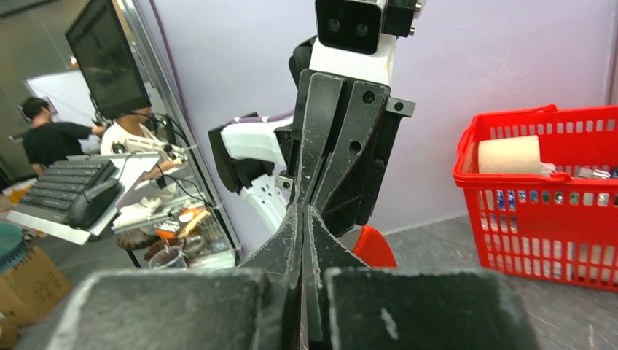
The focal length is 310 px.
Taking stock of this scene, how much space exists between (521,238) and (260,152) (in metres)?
0.474

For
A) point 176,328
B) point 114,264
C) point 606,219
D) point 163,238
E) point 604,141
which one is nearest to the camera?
point 176,328

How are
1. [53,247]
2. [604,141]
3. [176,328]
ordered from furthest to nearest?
[53,247]
[604,141]
[176,328]

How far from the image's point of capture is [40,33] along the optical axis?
365.9cm

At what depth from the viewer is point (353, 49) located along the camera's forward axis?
0.212 metres

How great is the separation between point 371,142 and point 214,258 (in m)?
0.840

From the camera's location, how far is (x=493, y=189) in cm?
50.8

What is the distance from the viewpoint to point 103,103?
710mm

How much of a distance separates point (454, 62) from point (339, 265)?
2.541 feet

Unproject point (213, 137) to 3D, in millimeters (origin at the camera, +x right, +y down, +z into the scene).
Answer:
(-156, -64, 521)

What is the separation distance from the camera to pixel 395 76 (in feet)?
2.406

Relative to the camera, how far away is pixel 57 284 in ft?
8.166

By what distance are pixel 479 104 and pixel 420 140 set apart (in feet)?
0.526

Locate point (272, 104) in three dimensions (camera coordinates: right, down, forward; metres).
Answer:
(-0.085, -0.170, 0.750)

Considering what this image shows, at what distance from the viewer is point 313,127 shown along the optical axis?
0.650 ft

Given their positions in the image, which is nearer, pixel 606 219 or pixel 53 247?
pixel 606 219

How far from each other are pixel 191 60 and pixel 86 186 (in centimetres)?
34.3

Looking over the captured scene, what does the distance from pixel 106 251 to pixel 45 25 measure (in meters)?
2.791

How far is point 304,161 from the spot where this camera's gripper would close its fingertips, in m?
0.049

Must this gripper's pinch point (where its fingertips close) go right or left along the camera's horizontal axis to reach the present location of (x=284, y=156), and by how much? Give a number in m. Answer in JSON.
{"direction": "left", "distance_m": 0.026}

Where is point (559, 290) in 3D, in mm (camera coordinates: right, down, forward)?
(448, 204, 553)

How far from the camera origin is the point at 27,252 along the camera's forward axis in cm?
232.3

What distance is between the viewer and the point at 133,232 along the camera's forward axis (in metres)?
1.478

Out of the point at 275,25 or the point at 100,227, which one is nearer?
the point at 100,227

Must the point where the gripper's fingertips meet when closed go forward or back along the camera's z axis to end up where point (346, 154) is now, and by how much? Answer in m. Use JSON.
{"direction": "forward", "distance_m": 0.041}

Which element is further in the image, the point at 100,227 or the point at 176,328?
the point at 100,227

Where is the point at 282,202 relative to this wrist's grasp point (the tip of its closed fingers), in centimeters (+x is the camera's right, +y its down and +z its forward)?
(-4.4, 3.0, 41.7)
